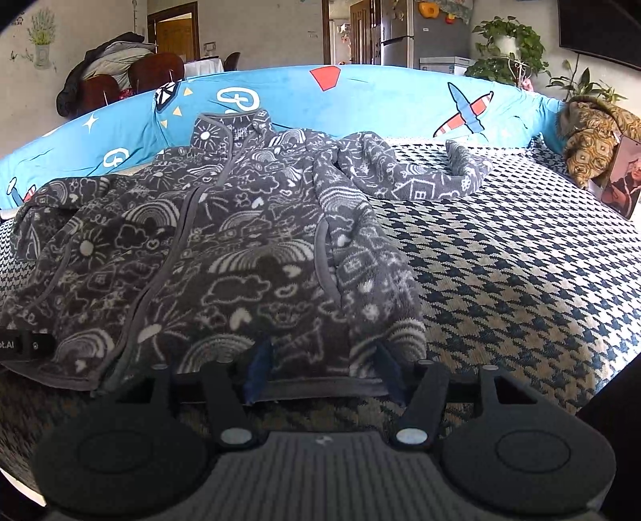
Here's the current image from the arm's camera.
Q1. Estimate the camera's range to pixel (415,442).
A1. It's roughly 5.4 cm from the lens.

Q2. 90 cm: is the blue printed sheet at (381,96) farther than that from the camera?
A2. No

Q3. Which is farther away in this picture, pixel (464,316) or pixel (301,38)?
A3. I think pixel (301,38).

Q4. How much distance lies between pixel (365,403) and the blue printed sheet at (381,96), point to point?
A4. Looks like 55.3 cm.

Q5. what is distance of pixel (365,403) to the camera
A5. The camera is 14.5 cm from pixel (365,403).

